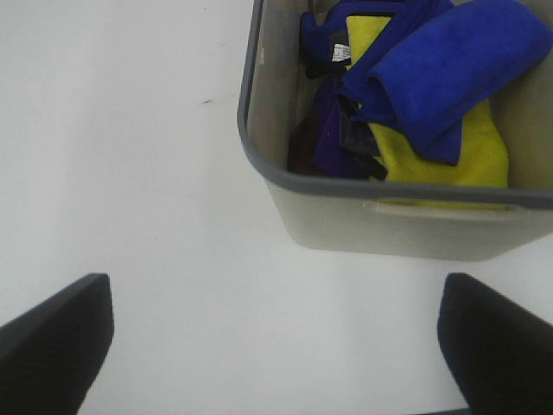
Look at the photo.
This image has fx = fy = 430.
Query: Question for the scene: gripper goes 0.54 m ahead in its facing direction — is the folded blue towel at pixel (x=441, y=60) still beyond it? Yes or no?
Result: No
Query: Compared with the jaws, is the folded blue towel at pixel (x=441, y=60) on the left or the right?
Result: The answer is right.
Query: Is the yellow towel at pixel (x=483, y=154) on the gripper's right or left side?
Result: The yellow towel at pixel (x=483, y=154)? right.
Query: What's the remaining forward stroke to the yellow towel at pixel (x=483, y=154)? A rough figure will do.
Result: Something like 11 in.
